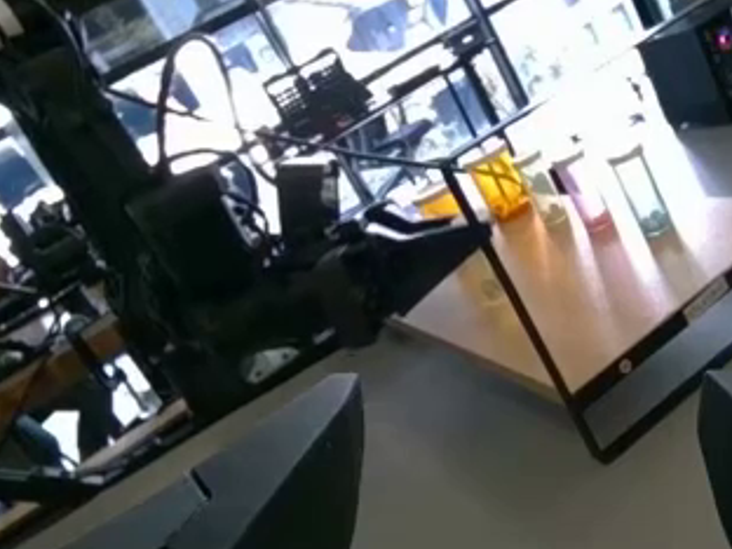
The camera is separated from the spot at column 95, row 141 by 56.7 centimetres.
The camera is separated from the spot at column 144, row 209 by 52.0 centimetres.
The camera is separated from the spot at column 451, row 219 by 50.8 centimetres.
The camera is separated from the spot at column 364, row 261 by 46.8 centimetres.
